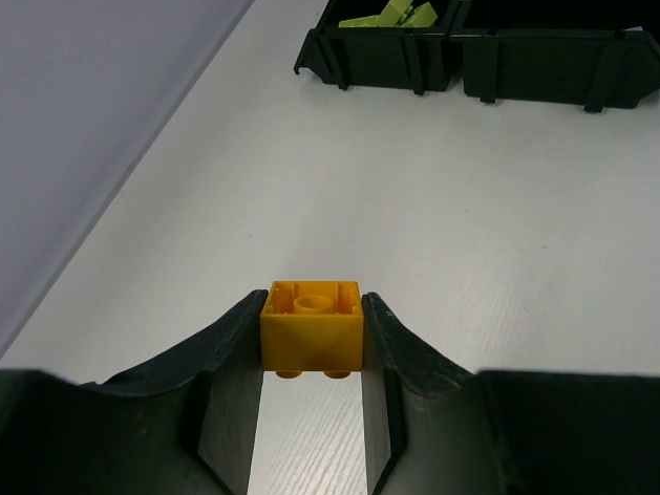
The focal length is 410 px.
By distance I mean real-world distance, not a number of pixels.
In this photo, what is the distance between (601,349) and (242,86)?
1.568 feet

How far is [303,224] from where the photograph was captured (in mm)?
406

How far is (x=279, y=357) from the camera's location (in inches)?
4.79

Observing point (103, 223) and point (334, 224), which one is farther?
point (103, 223)

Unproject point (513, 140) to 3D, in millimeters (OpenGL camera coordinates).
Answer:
(168, 98, -376)

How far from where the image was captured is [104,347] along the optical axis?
41.7cm

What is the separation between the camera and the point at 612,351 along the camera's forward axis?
0.281 meters

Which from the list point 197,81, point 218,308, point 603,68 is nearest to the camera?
point 603,68

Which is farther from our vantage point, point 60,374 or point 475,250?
point 60,374

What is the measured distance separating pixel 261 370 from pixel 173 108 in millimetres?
528

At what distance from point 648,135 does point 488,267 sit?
0.174 metres

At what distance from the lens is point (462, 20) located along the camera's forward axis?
0.348 m

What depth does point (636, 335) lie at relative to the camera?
0.281m

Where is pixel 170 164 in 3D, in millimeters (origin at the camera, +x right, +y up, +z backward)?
(-198, 103, -507)

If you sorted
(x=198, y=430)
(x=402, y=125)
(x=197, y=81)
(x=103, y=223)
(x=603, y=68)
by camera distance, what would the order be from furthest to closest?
(x=197, y=81) > (x=103, y=223) > (x=402, y=125) > (x=603, y=68) > (x=198, y=430)

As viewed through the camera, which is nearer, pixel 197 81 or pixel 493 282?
pixel 493 282

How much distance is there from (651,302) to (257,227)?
13.20 inches

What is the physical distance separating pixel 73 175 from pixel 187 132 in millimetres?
148

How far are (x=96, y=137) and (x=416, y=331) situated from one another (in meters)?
0.455

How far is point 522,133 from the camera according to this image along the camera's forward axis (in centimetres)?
37.6

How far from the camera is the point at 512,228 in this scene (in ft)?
1.117

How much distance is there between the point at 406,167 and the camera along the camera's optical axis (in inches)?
15.69

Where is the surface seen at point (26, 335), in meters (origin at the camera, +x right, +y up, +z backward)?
(-0.347, -0.100, -0.459)
